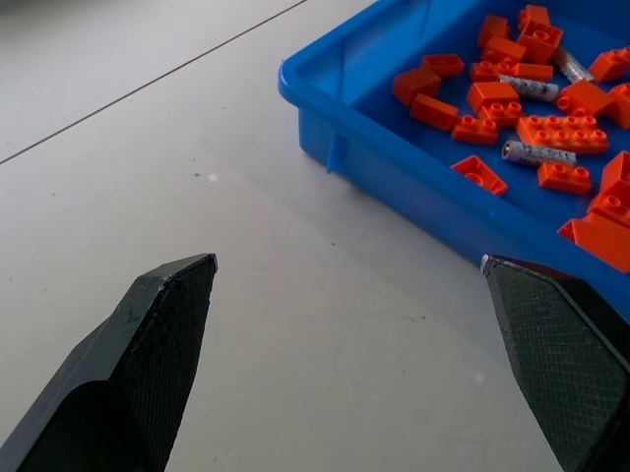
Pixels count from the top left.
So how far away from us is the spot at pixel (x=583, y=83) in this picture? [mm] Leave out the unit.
298
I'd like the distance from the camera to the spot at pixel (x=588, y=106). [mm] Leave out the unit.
285
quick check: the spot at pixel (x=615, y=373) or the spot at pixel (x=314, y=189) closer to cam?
spot at pixel (x=615, y=373)
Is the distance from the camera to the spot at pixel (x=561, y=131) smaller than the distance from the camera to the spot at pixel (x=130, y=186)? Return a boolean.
false
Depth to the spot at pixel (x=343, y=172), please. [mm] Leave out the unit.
241
